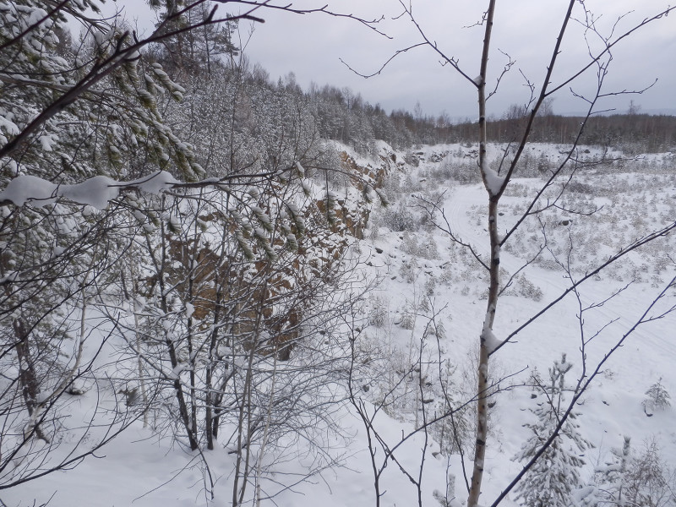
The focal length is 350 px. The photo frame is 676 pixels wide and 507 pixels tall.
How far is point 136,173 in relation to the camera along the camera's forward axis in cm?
420

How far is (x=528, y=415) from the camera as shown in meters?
10.1

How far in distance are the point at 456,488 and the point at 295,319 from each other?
586 centimetres

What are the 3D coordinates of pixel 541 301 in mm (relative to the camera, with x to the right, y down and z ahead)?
(8880, 2086, 15125)

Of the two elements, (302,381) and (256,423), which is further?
(302,381)

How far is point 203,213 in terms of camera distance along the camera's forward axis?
5.55 meters

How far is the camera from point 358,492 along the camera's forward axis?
16.6 ft

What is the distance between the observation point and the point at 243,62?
3572 millimetres

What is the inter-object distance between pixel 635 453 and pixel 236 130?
1198 centimetres

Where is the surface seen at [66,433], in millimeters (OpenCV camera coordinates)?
(-4443, 2950, 5660)

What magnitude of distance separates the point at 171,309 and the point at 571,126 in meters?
48.2

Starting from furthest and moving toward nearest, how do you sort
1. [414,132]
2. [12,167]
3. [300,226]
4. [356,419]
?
[414,132] > [356,419] > [12,167] > [300,226]

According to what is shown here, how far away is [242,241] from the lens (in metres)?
1.86

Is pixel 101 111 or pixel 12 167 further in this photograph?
pixel 12 167

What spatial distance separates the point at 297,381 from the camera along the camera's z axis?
18.4ft

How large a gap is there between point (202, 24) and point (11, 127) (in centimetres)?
307

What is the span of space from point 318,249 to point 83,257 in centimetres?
566

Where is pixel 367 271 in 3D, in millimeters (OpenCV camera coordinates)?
(1399, 847, 16141)

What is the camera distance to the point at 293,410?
4.91m

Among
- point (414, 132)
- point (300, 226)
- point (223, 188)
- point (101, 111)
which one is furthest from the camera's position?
point (414, 132)

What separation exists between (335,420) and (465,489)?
13.1 ft

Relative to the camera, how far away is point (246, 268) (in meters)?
4.71

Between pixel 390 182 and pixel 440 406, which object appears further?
pixel 390 182
